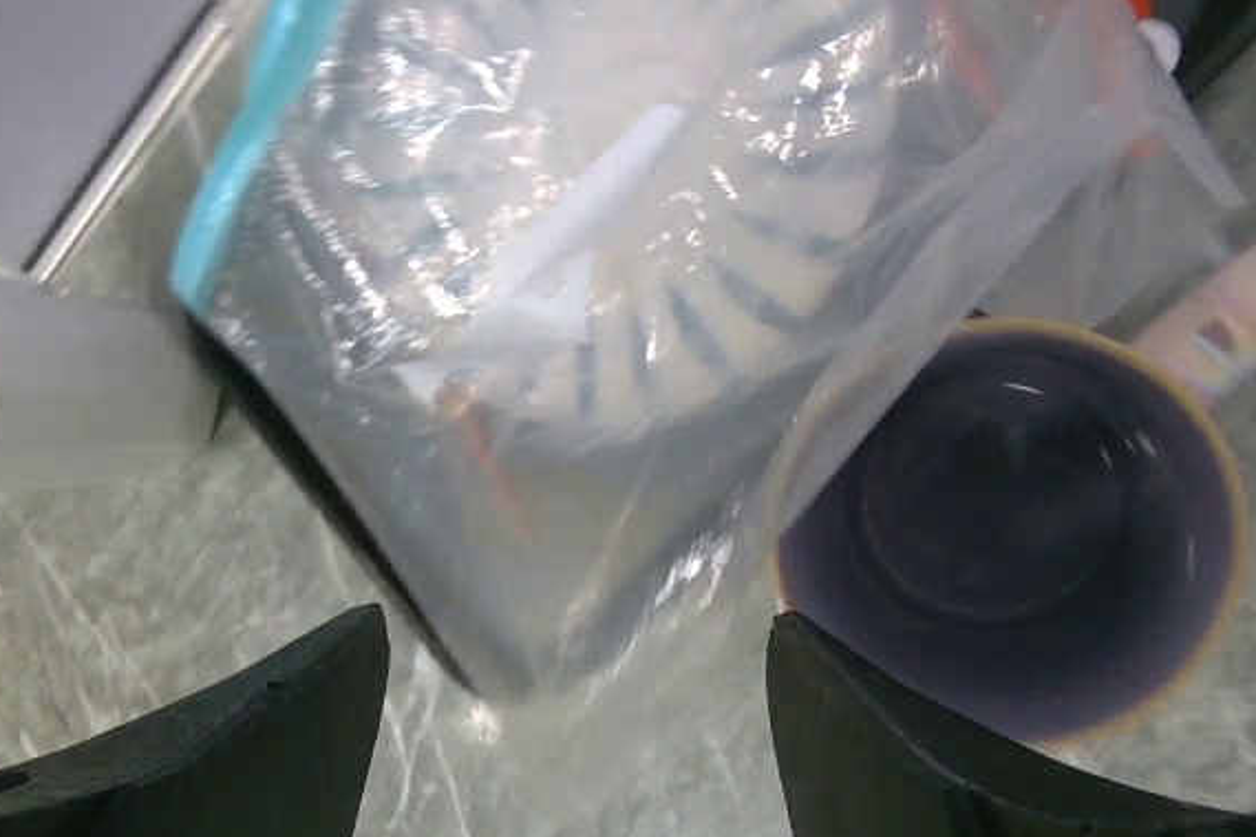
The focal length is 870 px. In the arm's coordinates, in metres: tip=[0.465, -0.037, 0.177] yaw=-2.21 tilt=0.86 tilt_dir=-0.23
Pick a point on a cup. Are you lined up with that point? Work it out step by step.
Cup: pixel (1023, 548)
Spot straight below the gripper: (795, 531)
Offset right in the image: about 0.070 m
Offset up in the image: about -0.003 m
Image right, in the arm's axes = (cos(yaw), sin(yaw)) = (cos(-2.21), sin(-2.21)) = (-0.597, -0.803)
Image up, in the arm's axes = (-sin(yaw), cos(yaw)) = (0.803, -0.597)
Move = offset right * image right + offset up * image up = 0.070 * (-0.597, -0.803) + (-0.003) * (0.803, -0.597) = (-0.044, -0.054) m
Goal = tip + move = (0.465, -0.037) + (-0.044, -0.054) = (0.421, -0.091) m
Length of the move = sqrt((-0.044)^2 + (-0.054)^2) = 0.070 m
Lined up (within 0.02 m)? 0.070 >= 0.02, so no
